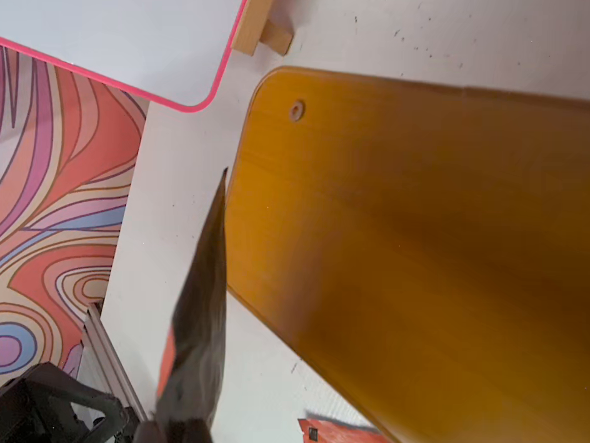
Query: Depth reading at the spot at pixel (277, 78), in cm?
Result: The spot at pixel (277, 78) has a depth from the camera of 18.1 cm.
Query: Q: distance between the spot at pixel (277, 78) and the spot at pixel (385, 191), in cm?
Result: The direct distance between the spot at pixel (277, 78) and the spot at pixel (385, 191) works out to 6.9 cm.
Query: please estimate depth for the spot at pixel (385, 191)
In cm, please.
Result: The distance from the camera to the spot at pixel (385, 191) is 14.5 cm.
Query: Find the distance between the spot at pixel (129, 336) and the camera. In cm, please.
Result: The camera is separated from the spot at pixel (129, 336) by 56.9 cm.
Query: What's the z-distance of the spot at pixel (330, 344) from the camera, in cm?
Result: The distance from the camera to the spot at pixel (330, 344) is 15.6 cm.
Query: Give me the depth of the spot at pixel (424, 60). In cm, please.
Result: Measured from the camera, the spot at pixel (424, 60) is 30.1 cm away.
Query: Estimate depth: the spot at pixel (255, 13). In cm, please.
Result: From where the picture was taken, the spot at pixel (255, 13) is about 34.2 cm away.
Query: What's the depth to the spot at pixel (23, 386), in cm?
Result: The camera is separated from the spot at pixel (23, 386) by 24.5 cm.
